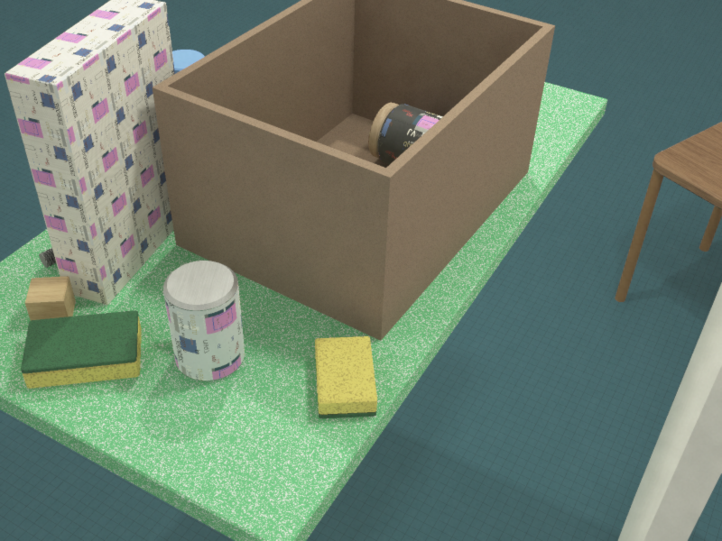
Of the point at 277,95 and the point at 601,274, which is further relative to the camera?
the point at 601,274

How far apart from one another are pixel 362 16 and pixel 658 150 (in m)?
2.024

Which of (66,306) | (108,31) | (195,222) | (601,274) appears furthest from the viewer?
(601,274)

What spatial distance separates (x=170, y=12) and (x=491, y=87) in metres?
3.035

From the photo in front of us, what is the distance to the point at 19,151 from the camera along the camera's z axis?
9.323 ft

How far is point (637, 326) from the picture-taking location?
2.282 metres

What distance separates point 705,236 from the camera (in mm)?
2504

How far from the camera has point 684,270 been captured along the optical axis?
2.461 m

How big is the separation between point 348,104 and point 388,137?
0.169m

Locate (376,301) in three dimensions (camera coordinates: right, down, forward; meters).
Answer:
(0.017, 0.033, 0.915)

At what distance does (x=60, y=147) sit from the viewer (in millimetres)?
845

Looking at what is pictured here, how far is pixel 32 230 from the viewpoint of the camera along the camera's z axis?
8.290 ft

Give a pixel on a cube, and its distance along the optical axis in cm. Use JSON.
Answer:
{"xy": [50, 298], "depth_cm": 92.8}

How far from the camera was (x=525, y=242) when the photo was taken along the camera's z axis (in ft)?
8.344

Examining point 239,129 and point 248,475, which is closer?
point 248,475

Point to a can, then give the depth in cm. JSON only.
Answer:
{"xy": [205, 319], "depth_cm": 83.5}

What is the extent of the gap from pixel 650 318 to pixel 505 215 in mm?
1334

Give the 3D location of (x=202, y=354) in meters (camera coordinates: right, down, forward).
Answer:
(-0.161, 0.086, 0.866)

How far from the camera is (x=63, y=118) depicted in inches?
32.22
